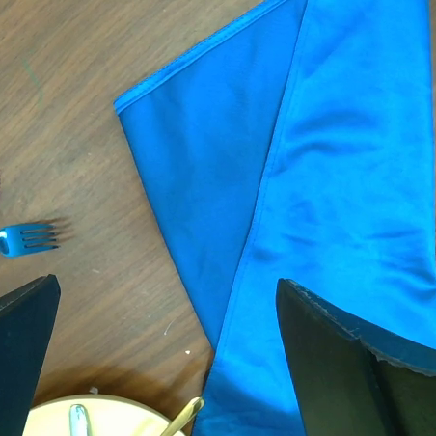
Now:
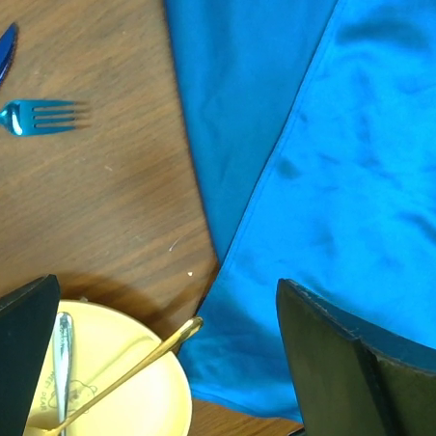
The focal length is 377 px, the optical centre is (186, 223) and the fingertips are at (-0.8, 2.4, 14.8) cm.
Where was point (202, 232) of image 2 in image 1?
[191, 314]
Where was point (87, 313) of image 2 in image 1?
[98, 403]
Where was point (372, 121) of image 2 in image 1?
[334, 200]
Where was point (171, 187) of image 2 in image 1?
[155, 278]
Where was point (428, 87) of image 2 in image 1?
[384, 161]
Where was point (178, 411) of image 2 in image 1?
out of view
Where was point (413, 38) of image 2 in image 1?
[360, 120]
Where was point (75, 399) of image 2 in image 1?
out of view
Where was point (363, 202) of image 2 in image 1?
[340, 273]
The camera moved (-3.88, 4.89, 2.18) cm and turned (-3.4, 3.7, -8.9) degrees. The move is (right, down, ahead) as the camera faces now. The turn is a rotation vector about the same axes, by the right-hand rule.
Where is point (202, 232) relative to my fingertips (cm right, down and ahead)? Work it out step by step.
Match in image 1: (191, 314)
Lens distortion: small
Corrected for the turn = (191, 314) rotated by (3.4, -3.7, 8.9) degrees = (155, 289)
Disparity in y = 289 - 232 = 57 px
Pixels from centre = 289 - 223 = 66 px
Depth = (focal length × move down - pixels from centre × move ahead) / disparity = (377 × 4.89 - 66 × 2.18) / 57 = (1843.53 - 143.88) / 57 = 1699.65 / 57 = 29.8 cm
Right of the camera = (x - centre x) × depth / focal length = (202 - 186) × 29.8 / 377 = 1.3 cm
Down from the camera = (y - centre y) × depth / focal length = (232 - 223) × 29.8 / 377 = 0.7 cm
From the fingertips = (right, down, depth) - fingertips = (1.3, 0.7, 29.8) - (-0.8, 2.4, 14.8) = (2.1, -1.7, 15.0) cm
If I closed now, would that point be between the fingertips? no
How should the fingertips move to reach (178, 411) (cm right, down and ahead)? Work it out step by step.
Match in image 1: out of view, so can't triangulate
Depth ≈ 31.0 cm
Right of the camera ≈ -0.6 cm
Down from the camera ≈ 15.6 cm
From the fingertips = (right, down, depth) - fingertips = (-0.6, 15.6, 31.0) - (-0.8, 2.4, 14.8) = (0.2, 13.2, 16.2) cm
If I closed now, would that point be between the fingertips? no
